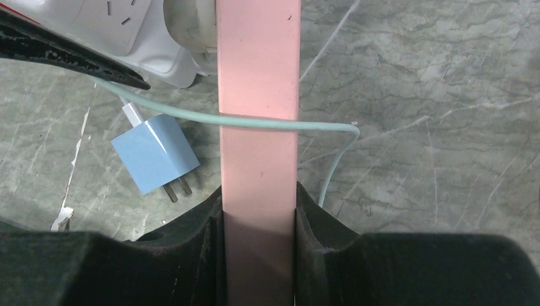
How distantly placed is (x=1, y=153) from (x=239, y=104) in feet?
0.900

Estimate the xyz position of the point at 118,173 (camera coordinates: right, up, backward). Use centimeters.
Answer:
(-12.5, -1.8, -21.9)

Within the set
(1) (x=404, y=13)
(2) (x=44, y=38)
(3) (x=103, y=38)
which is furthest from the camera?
(1) (x=404, y=13)

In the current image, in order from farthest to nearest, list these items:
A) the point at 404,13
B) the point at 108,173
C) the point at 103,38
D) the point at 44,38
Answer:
the point at 108,173 > the point at 404,13 > the point at 103,38 > the point at 44,38

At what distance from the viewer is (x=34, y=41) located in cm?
7.7

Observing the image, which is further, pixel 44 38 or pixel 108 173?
pixel 108 173

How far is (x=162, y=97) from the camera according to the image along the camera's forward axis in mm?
217

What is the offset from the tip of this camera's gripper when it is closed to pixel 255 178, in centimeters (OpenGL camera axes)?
(-0.1, 0.9, 5.1)

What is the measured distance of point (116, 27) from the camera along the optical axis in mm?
168

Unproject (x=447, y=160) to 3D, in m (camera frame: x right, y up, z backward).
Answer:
(0.110, -0.006, -0.176)

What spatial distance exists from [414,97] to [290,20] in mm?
129

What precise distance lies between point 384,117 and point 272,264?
127 mm

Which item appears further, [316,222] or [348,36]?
[348,36]

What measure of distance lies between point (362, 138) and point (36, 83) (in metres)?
0.278

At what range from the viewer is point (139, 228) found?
8.34 inches

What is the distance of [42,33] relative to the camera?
8.1cm

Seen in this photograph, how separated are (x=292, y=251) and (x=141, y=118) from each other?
0.150 meters

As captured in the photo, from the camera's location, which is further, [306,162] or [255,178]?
[306,162]

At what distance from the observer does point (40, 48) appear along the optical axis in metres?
0.079

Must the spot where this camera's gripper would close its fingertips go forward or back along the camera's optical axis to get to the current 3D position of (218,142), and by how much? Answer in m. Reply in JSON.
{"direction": "forward", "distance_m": 0.056}

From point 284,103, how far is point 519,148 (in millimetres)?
167

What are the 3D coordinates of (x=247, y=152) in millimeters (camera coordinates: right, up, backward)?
(-10, 0, -96)

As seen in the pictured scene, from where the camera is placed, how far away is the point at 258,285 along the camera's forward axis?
10.6cm

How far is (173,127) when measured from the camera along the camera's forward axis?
0.187 m

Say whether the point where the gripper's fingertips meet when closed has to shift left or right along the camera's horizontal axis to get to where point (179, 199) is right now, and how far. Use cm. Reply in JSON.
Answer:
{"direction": "left", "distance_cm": 6.6}

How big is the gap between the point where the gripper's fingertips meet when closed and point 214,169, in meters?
0.068

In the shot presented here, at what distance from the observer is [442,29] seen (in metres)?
0.182
